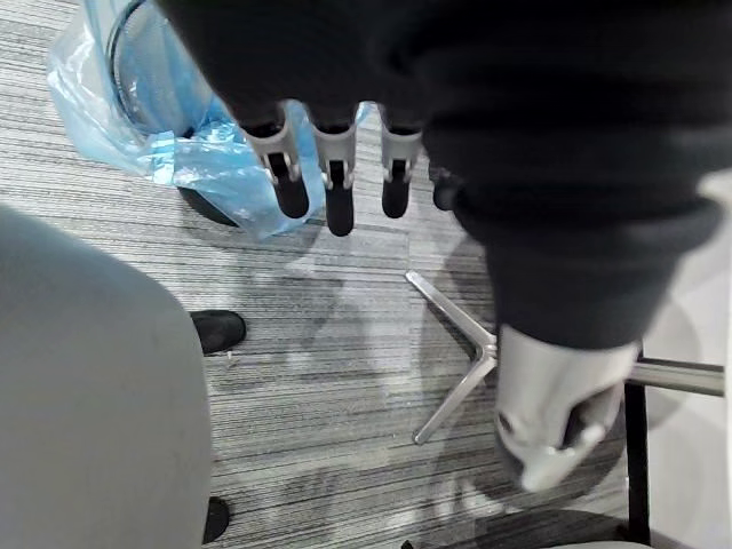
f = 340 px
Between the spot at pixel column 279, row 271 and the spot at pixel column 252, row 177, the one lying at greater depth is the spot at pixel column 279, row 271.
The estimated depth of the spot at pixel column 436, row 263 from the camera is twenty-eight inches.
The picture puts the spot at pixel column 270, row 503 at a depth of twenty-two inches.
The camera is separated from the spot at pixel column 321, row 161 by six inches.
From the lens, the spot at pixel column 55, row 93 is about nine inches away.
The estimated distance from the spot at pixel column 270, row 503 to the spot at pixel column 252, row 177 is twenty inches.
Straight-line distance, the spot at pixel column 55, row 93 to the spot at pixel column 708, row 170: fourteen inches.
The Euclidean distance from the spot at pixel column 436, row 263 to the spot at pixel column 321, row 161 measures twenty-three inches.
